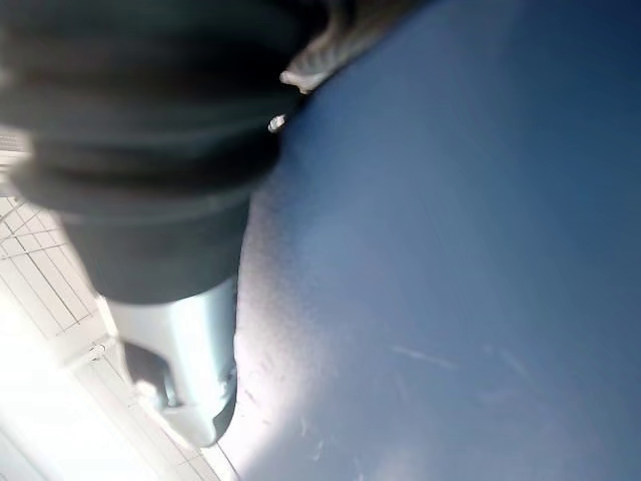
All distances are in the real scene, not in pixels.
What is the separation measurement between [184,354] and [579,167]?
0.421ft

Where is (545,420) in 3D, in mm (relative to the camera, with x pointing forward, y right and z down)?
(104, 79, 54)

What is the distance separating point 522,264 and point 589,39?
58 mm

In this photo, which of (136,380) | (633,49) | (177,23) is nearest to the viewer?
(633,49)

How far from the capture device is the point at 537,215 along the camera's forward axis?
0.090 m

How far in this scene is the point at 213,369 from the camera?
4.49 inches

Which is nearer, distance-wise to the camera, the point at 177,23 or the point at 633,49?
the point at 633,49

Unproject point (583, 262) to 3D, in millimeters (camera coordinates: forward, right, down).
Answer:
(87, 76, 1)

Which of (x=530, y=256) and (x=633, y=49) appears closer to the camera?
(x=633, y=49)

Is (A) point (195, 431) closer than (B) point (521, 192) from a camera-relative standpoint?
No

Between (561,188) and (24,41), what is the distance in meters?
0.156

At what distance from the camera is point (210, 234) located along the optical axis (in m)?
0.110

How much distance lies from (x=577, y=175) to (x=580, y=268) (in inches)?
0.99

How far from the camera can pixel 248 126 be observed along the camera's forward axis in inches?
3.94

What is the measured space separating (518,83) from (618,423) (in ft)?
0.336

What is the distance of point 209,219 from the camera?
109 millimetres

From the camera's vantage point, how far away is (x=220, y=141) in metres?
0.094

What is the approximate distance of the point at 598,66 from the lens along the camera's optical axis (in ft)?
0.247

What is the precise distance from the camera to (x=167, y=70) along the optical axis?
9.7 cm

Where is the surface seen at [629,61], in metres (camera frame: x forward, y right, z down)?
(0.072, 0.076, -0.046)

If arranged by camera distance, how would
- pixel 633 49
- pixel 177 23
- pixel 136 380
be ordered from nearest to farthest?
pixel 633 49 < pixel 177 23 < pixel 136 380

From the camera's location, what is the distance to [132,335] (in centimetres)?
10.6

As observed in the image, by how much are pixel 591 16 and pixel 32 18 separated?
144mm
